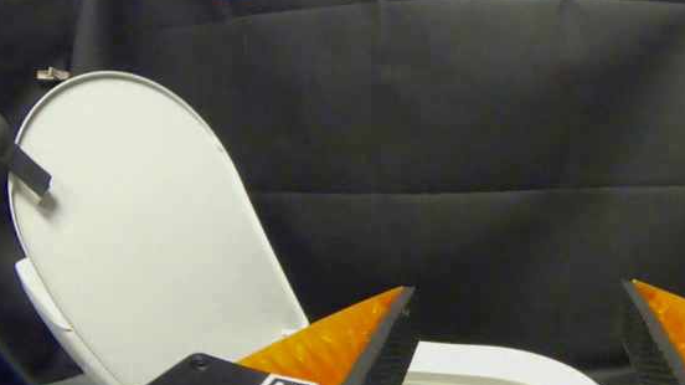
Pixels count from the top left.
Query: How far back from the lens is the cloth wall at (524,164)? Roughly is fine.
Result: 64 centimetres
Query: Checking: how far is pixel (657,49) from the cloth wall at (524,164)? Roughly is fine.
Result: 34 centimetres
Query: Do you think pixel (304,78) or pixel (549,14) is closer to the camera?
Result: Pixel (549,14)
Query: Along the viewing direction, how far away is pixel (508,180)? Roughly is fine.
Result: 65 centimetres
